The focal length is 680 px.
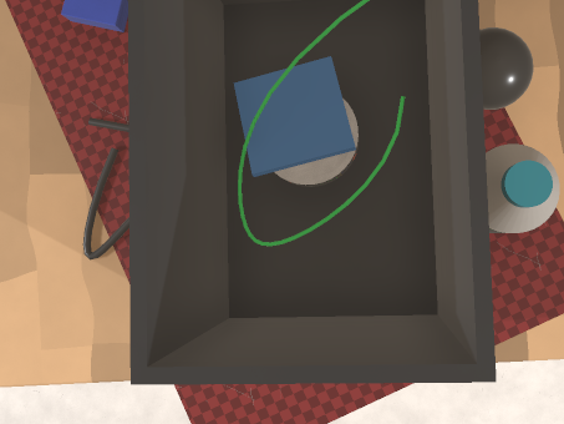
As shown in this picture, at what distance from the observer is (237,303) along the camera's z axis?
598 millimetres

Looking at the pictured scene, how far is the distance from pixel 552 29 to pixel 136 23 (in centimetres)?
37.1

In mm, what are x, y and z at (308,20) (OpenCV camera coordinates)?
(23, -171, 598)

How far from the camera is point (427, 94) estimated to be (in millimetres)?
582

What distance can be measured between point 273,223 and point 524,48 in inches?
10.02

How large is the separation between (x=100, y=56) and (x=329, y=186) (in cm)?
24.4

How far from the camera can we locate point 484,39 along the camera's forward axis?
52.0 centimetres

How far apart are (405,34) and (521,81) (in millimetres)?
116

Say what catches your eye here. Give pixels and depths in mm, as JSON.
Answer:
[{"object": "bottle", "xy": [519, 188], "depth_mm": 426}, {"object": "ball", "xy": [503, 67], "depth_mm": 512}, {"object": "block", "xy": [96, 8], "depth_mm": 604}]

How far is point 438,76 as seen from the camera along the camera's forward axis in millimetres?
494

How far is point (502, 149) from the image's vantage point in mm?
468

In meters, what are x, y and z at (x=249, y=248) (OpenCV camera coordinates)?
(-0.028, 0.032, 0.598)

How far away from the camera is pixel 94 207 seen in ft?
2.017

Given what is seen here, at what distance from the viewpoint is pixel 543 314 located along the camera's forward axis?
566mm

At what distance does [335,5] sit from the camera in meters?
0.595
